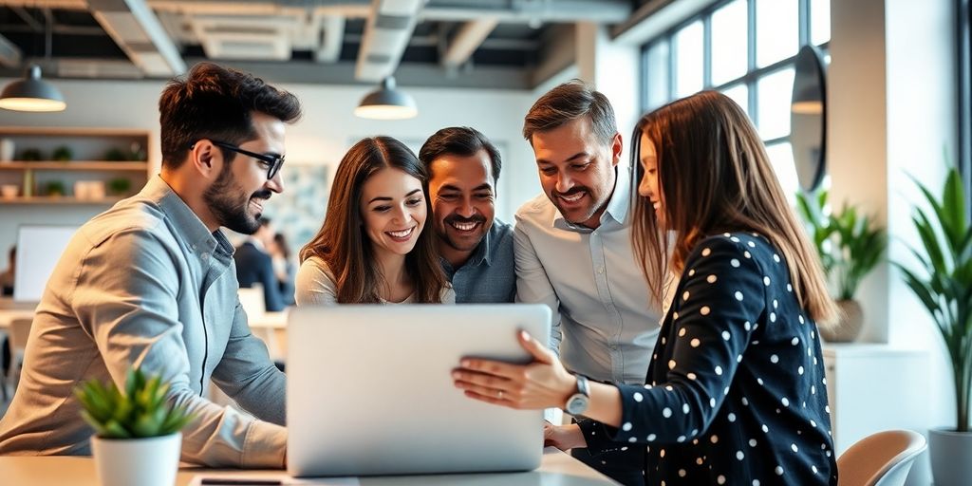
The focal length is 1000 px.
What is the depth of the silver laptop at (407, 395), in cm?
148.7
